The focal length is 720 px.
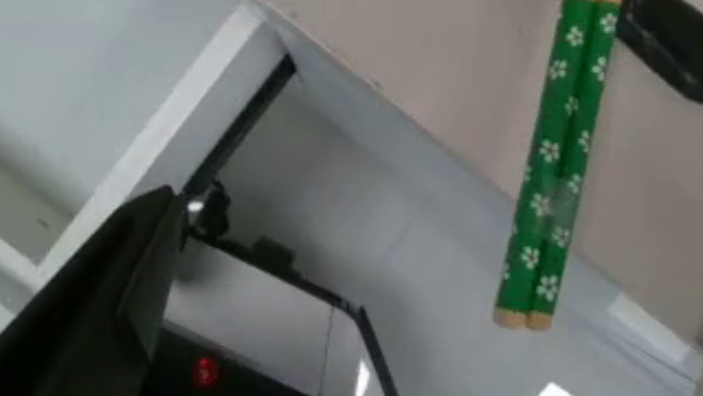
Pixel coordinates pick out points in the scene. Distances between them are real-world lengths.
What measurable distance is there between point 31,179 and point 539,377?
0.616 metres

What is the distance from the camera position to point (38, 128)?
23.92 inches

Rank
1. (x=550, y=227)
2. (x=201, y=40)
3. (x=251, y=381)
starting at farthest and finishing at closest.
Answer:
(x=251, y=381) → (x=201, y=40) → (x=550, y=227)

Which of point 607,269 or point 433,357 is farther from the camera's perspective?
point 433,357

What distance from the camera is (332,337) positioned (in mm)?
729

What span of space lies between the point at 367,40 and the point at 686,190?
0.313 feet

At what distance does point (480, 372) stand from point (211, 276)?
0.352 metres

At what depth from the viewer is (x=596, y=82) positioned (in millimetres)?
162

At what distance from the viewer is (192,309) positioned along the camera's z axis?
0.741 meters

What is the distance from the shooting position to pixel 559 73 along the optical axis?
0.534 feet

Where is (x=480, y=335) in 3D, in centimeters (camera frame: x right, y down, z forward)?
(15.3, 16.6, 85.3)

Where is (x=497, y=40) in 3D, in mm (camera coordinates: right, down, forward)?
(38, -41, 189)

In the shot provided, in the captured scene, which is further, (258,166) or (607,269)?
(258,166)

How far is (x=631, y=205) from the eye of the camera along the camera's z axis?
7.51 inches

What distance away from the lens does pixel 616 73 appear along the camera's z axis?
0.189 metres

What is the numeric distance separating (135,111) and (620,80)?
0.486 metres

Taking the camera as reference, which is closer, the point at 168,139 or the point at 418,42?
the point at 418,42

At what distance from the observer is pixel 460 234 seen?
0.857m

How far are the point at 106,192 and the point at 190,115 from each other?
7.2 centimetres

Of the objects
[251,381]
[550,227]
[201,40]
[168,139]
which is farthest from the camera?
[251,381]

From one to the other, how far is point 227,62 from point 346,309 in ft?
1.131

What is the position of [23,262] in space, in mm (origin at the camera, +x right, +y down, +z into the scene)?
(-209, 42, 471)

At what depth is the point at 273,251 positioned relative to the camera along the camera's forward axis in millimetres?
860
